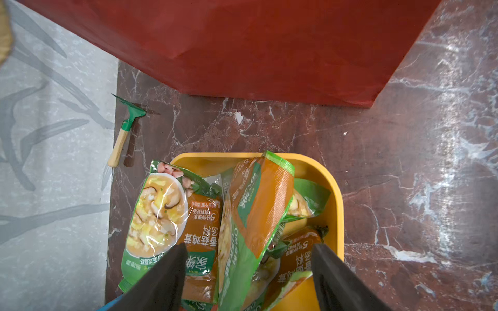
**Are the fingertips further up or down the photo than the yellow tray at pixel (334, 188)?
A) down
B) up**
A) down

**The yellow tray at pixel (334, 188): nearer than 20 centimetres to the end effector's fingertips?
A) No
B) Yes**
B) Yes

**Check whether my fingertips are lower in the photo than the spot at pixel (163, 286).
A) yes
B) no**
B) no

